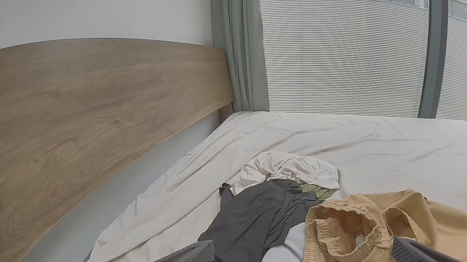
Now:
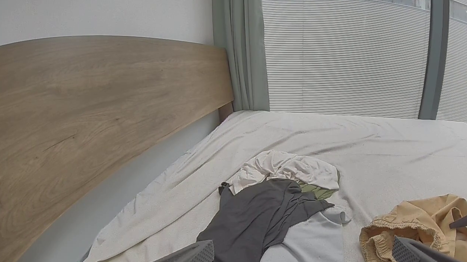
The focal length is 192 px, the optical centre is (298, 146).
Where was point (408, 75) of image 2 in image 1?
[408, 74]
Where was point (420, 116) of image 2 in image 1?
[419, 115]
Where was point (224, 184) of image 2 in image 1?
[225, 185]
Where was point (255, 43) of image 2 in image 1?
[254, 44]
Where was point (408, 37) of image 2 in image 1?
[407, 36]
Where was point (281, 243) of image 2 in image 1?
[283, 243]
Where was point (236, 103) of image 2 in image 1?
[236, 103]
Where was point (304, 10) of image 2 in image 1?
[302, 10]
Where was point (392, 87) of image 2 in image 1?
[391, 86]
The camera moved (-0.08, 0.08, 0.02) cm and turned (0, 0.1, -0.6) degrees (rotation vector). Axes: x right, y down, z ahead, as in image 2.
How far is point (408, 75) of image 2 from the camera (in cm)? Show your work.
Match in image 1: (408, 74)
Lens distortion: too large to triangulate
Depth ≈ 138.1 cm
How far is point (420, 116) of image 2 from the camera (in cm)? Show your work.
Match in image 1: (419, 115)
Lens distortion: too large to triangulate
Depth ≈ 150.6 cm
